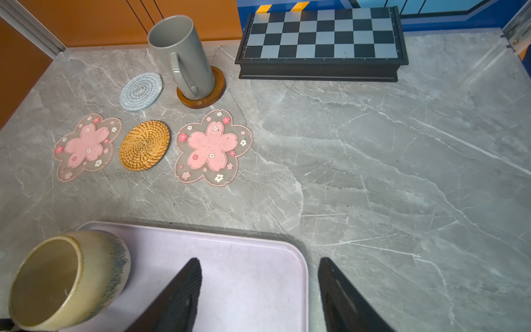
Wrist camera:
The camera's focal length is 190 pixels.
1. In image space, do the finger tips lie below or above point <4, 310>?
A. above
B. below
A
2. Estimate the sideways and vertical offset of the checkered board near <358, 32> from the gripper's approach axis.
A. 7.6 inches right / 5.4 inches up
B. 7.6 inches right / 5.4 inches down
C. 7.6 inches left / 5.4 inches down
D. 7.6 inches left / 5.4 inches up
A
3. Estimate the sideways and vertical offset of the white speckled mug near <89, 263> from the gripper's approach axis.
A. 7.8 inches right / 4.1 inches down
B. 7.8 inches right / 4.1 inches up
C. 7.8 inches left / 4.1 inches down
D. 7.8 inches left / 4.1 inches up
C
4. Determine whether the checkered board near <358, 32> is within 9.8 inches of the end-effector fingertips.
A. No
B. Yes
A
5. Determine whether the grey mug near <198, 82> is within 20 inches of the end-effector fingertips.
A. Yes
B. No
A
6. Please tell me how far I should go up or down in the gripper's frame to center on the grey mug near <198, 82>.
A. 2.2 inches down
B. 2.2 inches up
B
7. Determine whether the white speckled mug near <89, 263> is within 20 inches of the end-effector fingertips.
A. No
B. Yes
B
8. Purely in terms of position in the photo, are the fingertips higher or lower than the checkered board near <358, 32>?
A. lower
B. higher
A
